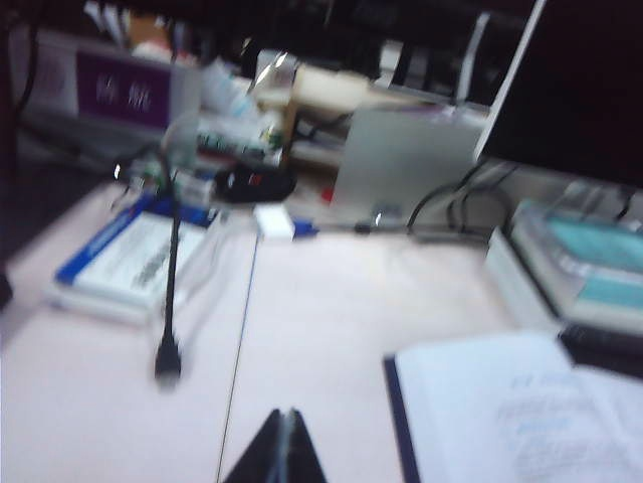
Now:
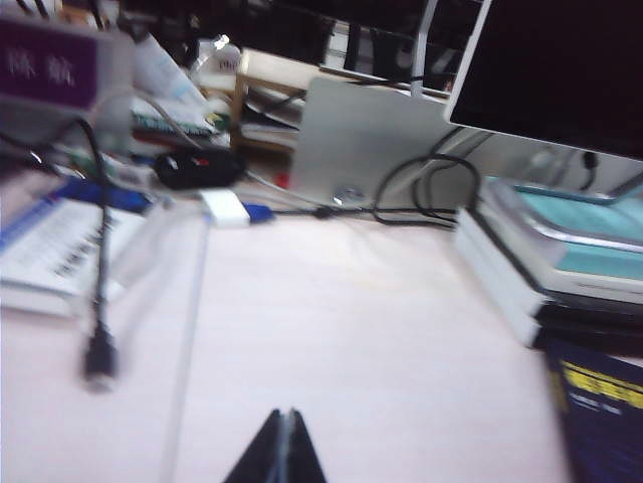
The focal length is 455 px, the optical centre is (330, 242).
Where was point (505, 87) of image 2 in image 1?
[535, 131]
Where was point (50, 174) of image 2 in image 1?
[128, 190]
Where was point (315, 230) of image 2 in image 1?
[354, 247]
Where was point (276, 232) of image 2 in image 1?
[318, 249]
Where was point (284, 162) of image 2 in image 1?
[330, 177]
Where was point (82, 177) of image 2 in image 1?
[155, 193]
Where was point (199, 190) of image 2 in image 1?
[253, 204]
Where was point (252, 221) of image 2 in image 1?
[297, 238]
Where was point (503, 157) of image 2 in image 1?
[539, 184]
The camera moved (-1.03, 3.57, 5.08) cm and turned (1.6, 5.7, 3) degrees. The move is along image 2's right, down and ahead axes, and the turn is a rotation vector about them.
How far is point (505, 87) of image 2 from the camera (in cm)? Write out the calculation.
In image 1: (535, 131)
Lens distortion: small
Corrected for the turn = (535, 131) rotated by (-1.6, -5.7, -3) degrees = (476, 139)
Disparity in y = 139 − 87 = 52 px
Pixels from centre = 139 − 242 = -103 px
Depth = (focal length × move down − pixels from centre × move ahead) / disparity = (455 × 3.57 − (-103) × 5.08) / 52 = (1624.35 − (-523.24)) / 52 = 2147.59 / 52 = 41.3 cm
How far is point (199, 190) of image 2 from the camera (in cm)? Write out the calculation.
In image 1: (253, 204)
Lens distortion: small
Corrected for the turn = (253, 204) rotated by (-1.6, -5.7, -3) degrees = (204, 221)
Disparity in y = 221 − 190 = 31 px
Pixels from centre = 221 − 242 = -21 px
Depth = (focal length × move down − pixels from centre × move ahead) / disparity = (455 × 3.57 − (-21) × 5.08) / 31 = (1624.35 − (-106.68)) / 31 = 1731.03 / 31 = 55.8 cm
